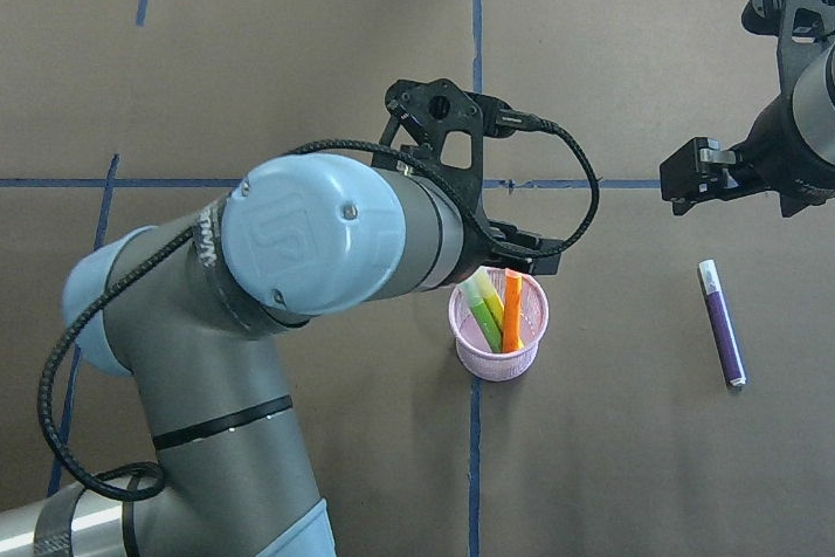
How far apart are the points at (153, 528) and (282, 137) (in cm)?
58.0
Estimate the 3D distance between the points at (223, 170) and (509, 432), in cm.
42.5
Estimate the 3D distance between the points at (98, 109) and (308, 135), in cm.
24.1
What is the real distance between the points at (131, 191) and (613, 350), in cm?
54.6
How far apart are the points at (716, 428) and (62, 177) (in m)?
0.743
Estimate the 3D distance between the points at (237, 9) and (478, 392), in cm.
54.5
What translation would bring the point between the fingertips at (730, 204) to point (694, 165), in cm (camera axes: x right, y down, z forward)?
-5.4, -1.7, -10.4
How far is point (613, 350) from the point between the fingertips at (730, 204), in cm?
22.5
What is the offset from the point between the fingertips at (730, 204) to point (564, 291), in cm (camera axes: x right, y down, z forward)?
-11.8, 7.3, 19.3
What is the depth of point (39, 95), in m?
0.933
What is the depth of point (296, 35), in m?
0.968
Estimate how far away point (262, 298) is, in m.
0.385
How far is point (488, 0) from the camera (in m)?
0.986
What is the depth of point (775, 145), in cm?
50.9
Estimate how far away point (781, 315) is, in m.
0.850
